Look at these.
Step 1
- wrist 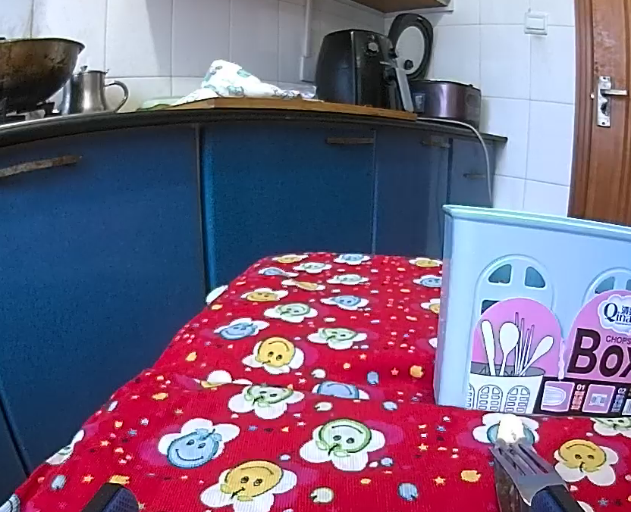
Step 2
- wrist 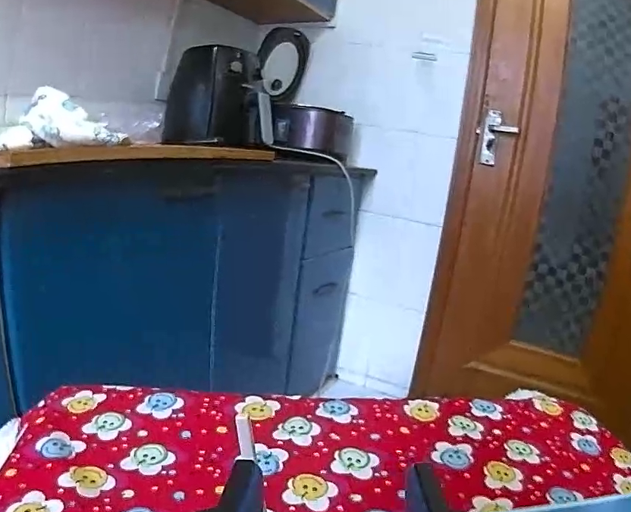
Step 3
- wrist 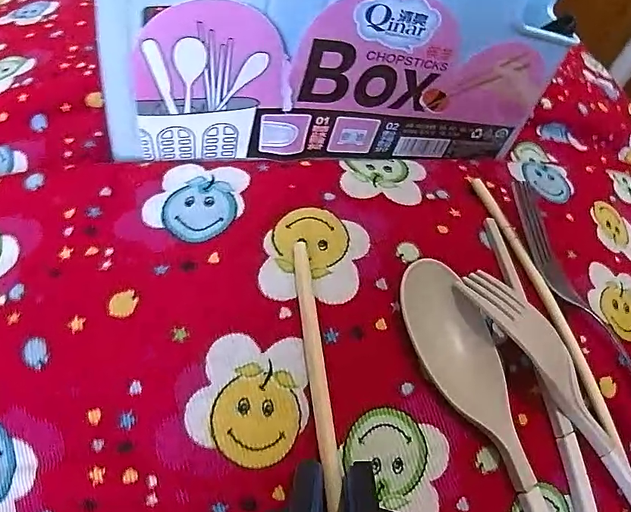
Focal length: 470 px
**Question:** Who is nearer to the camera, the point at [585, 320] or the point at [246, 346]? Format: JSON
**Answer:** {"estimate": "point at [246, 346]"}

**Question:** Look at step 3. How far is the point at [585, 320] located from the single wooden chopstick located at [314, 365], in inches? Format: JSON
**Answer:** {"estimate_in": 4.5}

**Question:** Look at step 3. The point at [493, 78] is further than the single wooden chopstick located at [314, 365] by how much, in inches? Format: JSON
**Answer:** {"estimate_in": 1.7}

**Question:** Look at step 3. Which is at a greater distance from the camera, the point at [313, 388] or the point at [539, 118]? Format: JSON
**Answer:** {"estimate": "point at [539, 118]"}

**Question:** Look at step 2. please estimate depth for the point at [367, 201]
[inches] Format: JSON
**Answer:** {"estimate_in": 62.6}

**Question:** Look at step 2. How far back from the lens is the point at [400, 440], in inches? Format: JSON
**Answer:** {"estimate_in": 14.6}

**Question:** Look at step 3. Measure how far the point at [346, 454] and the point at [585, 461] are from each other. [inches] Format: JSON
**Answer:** {"estimate_in": 3.3}

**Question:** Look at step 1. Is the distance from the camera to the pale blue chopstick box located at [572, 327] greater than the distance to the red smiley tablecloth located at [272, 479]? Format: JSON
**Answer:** {"estimate": true}

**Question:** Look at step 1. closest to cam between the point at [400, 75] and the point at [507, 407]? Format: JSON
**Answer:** {"estimate": "point at [507, 407]"}

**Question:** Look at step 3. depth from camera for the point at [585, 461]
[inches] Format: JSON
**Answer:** {"estimate_in": 5.1}

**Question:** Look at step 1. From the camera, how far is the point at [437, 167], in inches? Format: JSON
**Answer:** {"estimate_in": 50.6}

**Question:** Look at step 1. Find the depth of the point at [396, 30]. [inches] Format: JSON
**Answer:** {"estimate_in": 59.7}

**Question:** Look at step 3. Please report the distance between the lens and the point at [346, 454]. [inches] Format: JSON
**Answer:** {"estimate_in": 4.8}

